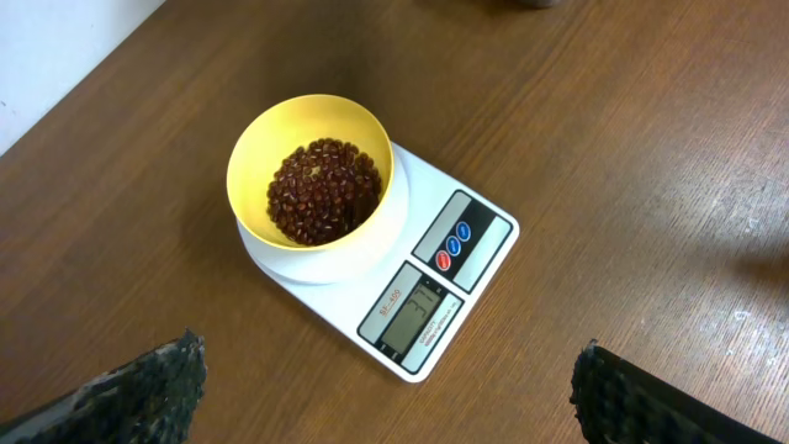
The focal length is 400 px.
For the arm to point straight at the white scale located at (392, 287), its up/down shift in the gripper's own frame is 0.11 m down.
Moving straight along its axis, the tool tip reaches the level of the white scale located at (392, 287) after 0.19 m.
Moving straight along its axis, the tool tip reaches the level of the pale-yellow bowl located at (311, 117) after 0.25 m.
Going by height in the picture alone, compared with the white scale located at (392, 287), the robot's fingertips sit lower.
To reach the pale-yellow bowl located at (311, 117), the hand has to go left.
